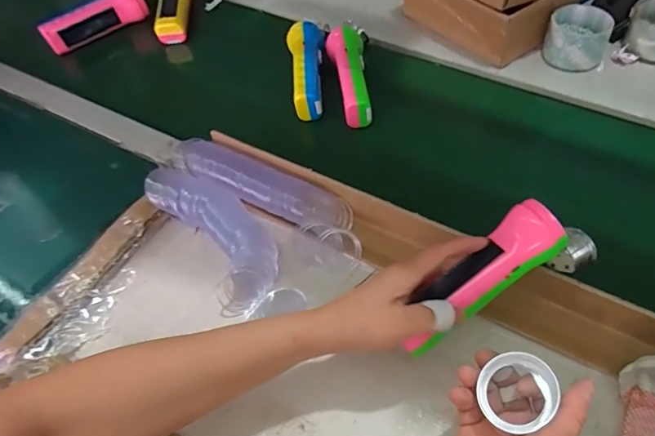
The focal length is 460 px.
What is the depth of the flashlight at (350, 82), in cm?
62.6
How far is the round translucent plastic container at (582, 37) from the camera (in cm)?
64.7
